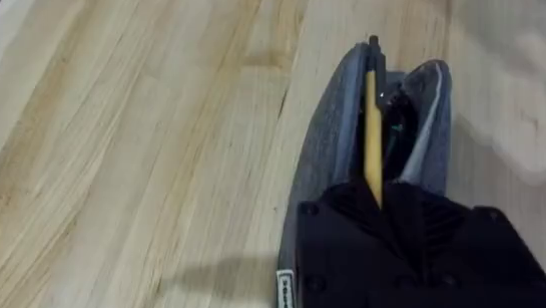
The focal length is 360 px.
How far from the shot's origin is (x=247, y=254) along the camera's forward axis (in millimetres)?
274

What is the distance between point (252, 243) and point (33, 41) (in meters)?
0.296

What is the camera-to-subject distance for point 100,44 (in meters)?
0.360

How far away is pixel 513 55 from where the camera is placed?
1.047 feet

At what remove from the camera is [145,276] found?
0.900ft

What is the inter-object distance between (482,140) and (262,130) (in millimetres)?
181

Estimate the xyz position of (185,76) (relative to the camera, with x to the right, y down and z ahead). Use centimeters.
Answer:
(-7.9, -7.0, 33.9)

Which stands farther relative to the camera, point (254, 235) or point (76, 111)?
point (76, 111)

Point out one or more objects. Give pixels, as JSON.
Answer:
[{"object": "yellow pen", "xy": [373, 126]}, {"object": "open bag", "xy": [321, 167]}]

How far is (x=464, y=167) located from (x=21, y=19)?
44.1cm

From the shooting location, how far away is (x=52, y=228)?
29.5 centimetres

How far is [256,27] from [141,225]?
0.680 feet

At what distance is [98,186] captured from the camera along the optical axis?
30.5cm

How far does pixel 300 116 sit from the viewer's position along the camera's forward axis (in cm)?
31.3

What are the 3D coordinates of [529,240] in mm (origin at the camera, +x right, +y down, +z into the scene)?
(189, 64, 260)

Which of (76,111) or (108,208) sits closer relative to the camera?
(108,208)

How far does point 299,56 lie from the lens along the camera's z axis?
33.7cm

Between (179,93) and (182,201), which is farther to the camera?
(179,93)
